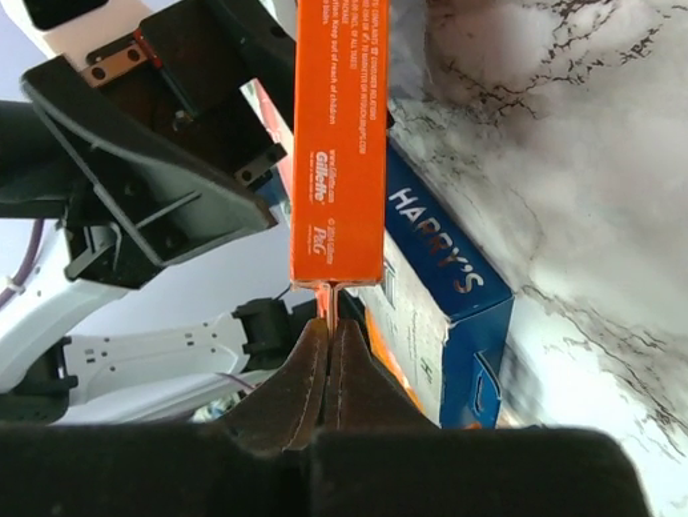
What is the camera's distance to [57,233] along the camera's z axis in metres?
0.390

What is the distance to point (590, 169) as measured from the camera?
0.495 ft

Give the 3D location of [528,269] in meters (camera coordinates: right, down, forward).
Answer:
(0.073, 0.004, 0.204)

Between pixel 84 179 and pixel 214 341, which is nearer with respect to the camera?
pixel 84 179

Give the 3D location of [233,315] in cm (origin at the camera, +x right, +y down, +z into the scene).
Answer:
(-13.6, 7.0, 65.1)

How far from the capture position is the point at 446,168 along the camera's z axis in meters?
0.245

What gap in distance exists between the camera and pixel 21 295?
407 mm

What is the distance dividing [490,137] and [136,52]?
6.95 inches

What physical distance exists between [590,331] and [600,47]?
0.309 ft

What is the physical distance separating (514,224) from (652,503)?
0.595ft

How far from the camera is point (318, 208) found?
5.09 inches

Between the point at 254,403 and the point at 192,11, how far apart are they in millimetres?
240

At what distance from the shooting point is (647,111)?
0.124m

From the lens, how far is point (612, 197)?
14.6cm

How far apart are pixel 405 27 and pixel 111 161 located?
5.69 inches

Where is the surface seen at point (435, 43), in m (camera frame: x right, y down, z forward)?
(0.038, -0.088, 0.214)

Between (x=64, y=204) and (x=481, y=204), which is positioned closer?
(x=481, y=204)

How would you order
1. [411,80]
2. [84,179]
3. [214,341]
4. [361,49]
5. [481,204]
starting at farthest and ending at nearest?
1. [214,341]
2. [84,179]
3. [411,80]
4. [481,204]
5. [361,49]

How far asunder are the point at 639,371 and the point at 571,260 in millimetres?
41

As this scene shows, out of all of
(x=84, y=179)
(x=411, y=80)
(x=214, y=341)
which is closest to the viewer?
(x=411, y=80)

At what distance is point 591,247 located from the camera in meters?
0.162

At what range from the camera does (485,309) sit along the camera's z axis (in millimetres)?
220

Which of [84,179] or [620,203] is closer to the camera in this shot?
[620,203]
